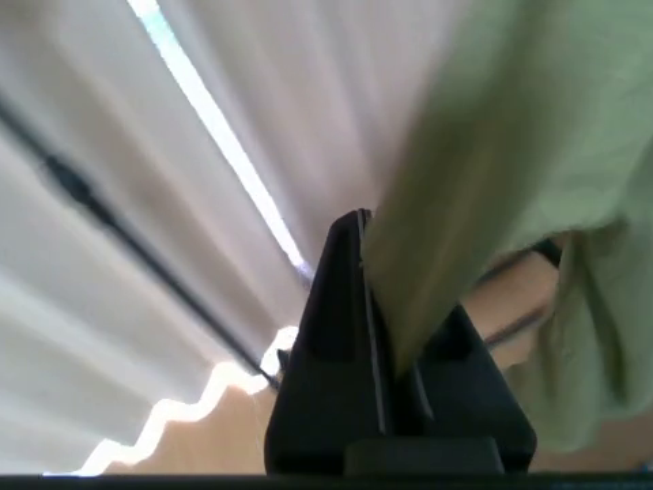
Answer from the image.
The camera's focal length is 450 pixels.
- Which is more close to camera, point column 44, row 334 or point column 197, row 87?
= point column 197, row 87
- Where along the depth axis is point column 71, row 437, counting from the camera? Give it in cm. Digits only.
= 103.9
- Can you estimate how far point column 377, row 67 is from point column 197, row 87? Give it in cm. Digits only.
= 28.8
- I need the actual distance from point column 91, row 281 to point column 71, row 437, not the on-screen one. Give it in cm. Digits only.
= 52.2
- Please tell me the depth of point column 3, row 407 as seen from the camera. Give it in cm. Digits only.
= 88.0
- I'd like the distance from the camera to point column 195, row 422. Give it in cm. Digits only.
= 110.9
- If I'm looking through this camera, how far away is point column 377, row 67? Give it in cm. Digits only.
= 69.9
